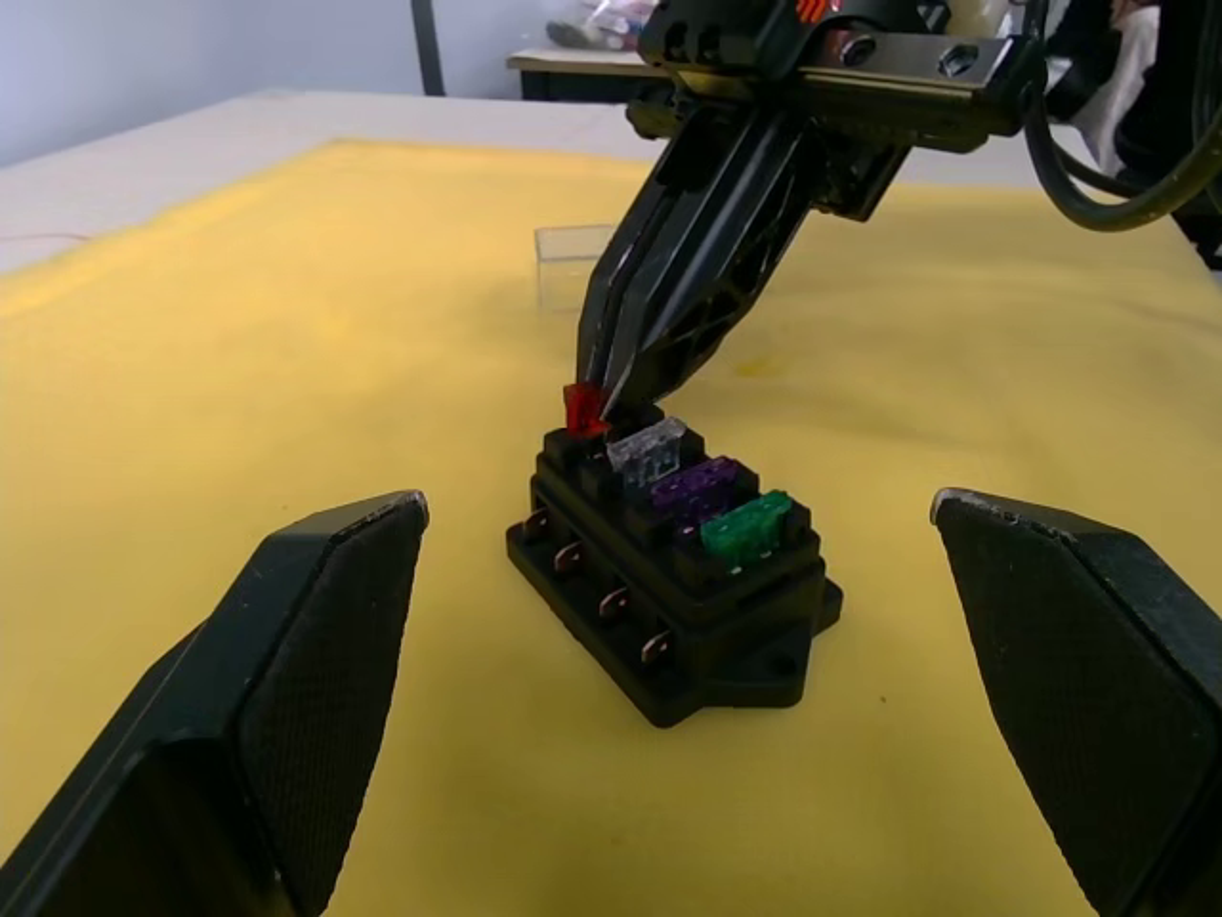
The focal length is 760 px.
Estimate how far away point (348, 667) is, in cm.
7.5
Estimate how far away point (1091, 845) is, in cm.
7.1
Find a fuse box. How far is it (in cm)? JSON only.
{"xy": [669, 574], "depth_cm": 14.6}
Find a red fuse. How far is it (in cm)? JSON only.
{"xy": [583, 404], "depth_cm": 17.2}
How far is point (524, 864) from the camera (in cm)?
12.4
